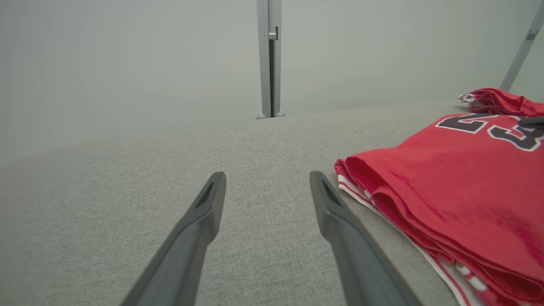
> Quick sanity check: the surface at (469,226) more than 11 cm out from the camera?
yes
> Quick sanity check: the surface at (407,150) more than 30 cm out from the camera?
no
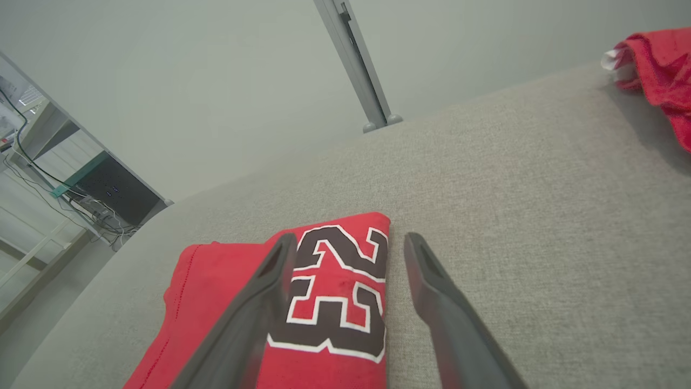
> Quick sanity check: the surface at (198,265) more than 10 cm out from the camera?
yes
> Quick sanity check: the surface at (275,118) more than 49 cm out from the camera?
yes
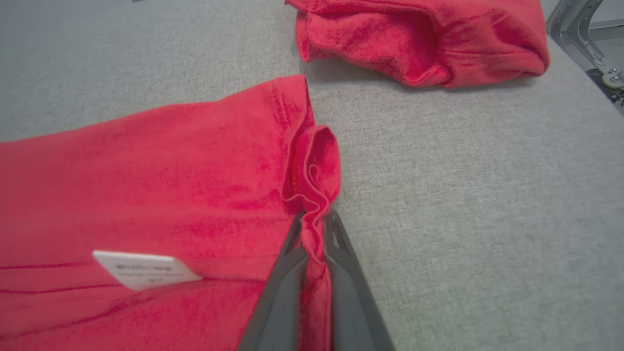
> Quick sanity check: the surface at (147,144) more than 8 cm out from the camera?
yes
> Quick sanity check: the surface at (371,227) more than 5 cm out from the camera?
yes
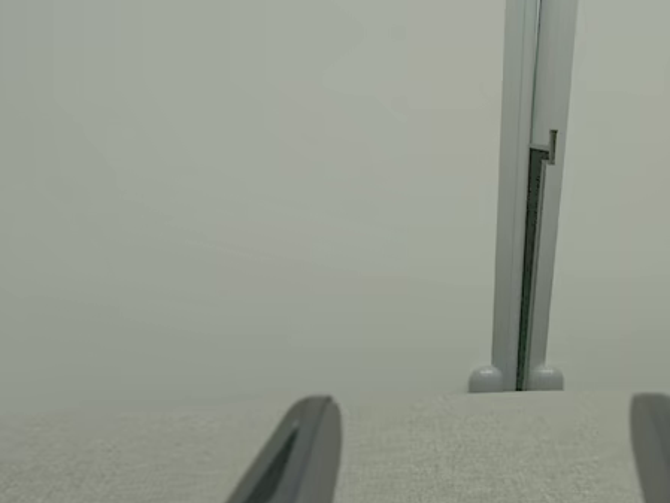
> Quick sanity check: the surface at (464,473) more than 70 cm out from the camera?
no
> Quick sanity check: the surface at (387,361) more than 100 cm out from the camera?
no
